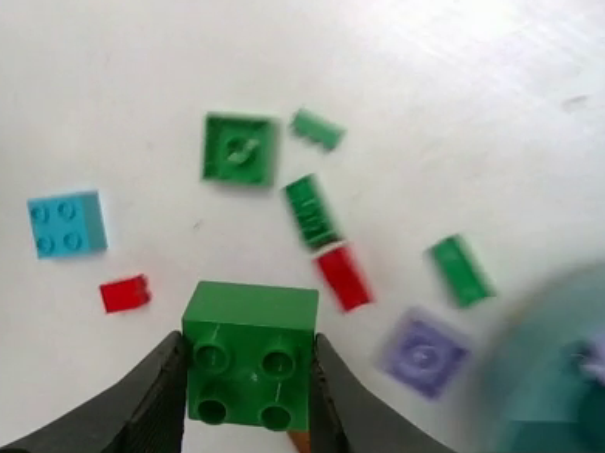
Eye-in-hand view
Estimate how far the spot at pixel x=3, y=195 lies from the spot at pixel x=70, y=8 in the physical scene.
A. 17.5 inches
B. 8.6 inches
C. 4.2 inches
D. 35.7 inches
C
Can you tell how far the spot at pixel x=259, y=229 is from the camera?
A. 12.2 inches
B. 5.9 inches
A
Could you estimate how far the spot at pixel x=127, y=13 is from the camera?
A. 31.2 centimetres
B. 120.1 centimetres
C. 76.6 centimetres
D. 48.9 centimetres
A
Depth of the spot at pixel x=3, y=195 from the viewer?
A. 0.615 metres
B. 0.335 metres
B
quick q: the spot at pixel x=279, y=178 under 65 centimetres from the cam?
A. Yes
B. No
A
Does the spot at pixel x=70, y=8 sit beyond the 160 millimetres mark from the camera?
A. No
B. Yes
B
